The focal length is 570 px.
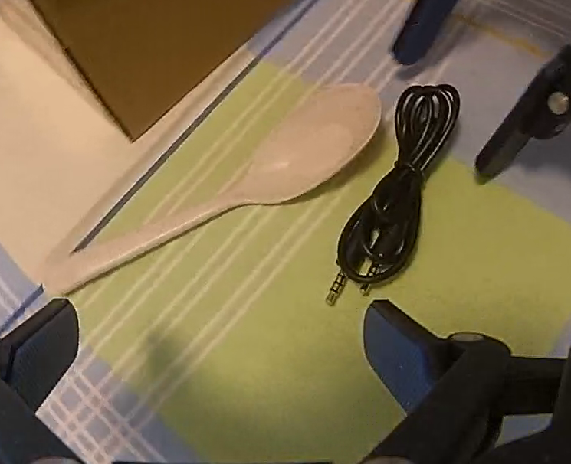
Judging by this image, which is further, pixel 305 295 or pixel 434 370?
pixel 305 295

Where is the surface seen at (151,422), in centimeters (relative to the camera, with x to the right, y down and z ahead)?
(-4.5, 6.7, 18.8)

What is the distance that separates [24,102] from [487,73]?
0.707ft

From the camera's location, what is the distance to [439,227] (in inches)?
7.86

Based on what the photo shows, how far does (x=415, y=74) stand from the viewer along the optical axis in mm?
229

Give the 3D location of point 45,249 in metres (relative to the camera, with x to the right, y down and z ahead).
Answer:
(-0.097, 0.009, 0.221)

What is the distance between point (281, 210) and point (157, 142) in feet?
0.20

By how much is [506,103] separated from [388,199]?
0.07m

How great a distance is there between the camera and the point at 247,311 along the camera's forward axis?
7.83 inches

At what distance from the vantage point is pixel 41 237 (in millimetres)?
223

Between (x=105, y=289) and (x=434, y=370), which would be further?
(x=105, y=289)

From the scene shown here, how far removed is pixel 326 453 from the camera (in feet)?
0.58

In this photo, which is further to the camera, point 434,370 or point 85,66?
point 85,66

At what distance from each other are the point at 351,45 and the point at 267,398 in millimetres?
148

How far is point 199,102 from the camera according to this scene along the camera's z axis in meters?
0.23

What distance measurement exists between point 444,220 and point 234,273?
0.08m

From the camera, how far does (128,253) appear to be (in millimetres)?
210

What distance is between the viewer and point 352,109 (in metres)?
0.21

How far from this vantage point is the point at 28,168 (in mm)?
239

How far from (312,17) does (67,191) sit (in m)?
0.13

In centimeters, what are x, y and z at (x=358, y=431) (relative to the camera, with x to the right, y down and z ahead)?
(2.4, 6.5, 17.7)
